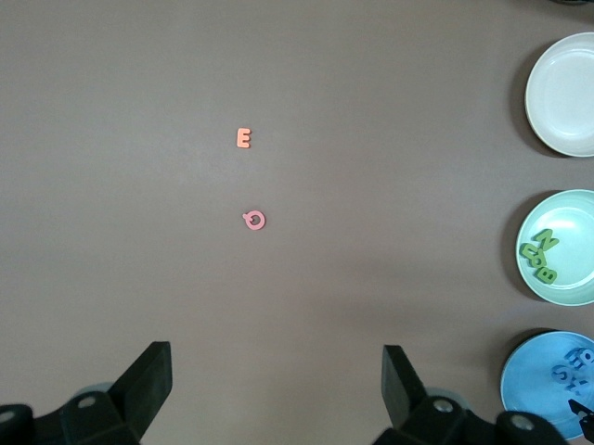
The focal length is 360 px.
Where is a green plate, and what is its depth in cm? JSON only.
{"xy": [558, 271], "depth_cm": 62.5}
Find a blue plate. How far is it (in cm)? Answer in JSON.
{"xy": [549, 371], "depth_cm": 63.8}
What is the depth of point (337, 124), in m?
0.61
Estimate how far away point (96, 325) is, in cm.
63.6
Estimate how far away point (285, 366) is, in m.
0.64
